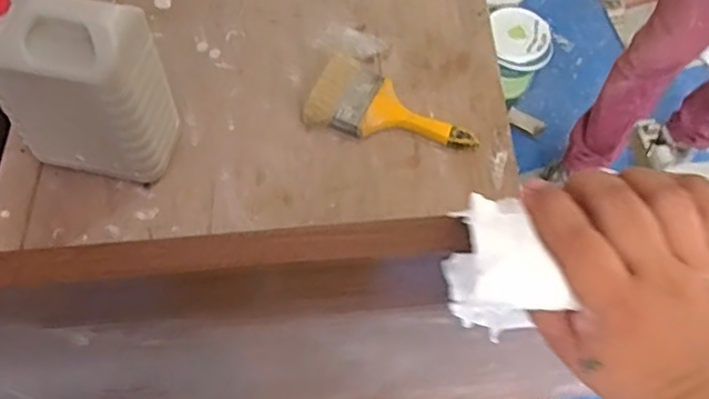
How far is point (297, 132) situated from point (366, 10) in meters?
0.24

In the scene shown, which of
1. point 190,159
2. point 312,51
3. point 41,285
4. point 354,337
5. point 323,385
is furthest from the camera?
point 312,51

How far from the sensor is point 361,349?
0.46m

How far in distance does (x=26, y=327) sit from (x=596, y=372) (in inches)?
12.25

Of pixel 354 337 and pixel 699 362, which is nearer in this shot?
pixel 699 362

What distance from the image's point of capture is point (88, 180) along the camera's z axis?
2.582 ft

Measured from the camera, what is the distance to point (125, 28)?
2.049 ft

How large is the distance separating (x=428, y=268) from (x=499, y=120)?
0.57 meters

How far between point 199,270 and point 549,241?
0.17 metres

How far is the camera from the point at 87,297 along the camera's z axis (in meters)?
0.33

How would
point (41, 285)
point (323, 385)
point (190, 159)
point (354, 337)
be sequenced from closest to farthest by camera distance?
point (41, 285)
point (354, 337)
point (323, 385)
point (190, 159)

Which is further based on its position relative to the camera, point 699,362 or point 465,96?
point 465,96

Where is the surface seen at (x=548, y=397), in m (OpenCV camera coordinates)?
(0.200, 0.206, 0.659)

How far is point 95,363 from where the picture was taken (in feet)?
1.35

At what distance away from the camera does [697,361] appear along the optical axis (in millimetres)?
311

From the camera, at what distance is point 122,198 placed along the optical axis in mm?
784

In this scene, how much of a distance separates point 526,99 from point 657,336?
1.63m

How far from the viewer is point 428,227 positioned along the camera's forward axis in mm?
326

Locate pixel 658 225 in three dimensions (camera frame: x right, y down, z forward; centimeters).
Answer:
(14.2, 1.3, 30.5)

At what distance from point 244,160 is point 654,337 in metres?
0.59

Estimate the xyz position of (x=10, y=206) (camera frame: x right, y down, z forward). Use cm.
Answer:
(-43.2, 0.9, 76.7)

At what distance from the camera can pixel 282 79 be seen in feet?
2.88

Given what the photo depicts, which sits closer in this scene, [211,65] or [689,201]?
[689,201]
